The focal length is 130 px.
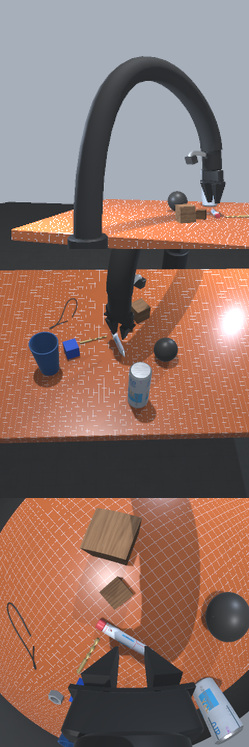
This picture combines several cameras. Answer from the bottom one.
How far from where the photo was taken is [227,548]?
0.125m

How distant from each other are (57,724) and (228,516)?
0.708 m

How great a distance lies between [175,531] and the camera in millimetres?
127

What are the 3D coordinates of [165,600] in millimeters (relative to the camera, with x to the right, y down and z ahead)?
(54, -28, 158)

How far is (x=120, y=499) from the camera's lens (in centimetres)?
11.4

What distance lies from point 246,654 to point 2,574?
0.535 meters

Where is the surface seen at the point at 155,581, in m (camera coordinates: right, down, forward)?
(0.039, -0.051, 0.151)

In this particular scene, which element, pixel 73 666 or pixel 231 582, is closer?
pixel 231 582

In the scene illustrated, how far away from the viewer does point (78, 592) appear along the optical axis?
0.159 m

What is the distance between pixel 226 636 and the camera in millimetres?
113

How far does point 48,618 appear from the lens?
0.173m

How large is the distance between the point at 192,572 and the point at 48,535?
211mm

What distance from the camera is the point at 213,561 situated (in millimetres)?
135

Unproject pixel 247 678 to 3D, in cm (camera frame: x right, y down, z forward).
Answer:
(188.4, 89.4, 115.7)

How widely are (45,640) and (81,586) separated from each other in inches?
4.55

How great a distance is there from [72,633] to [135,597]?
4.12 inches

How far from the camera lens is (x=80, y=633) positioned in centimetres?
17.8

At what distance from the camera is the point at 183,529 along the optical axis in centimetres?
12.4

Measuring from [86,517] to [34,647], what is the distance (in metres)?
0.230
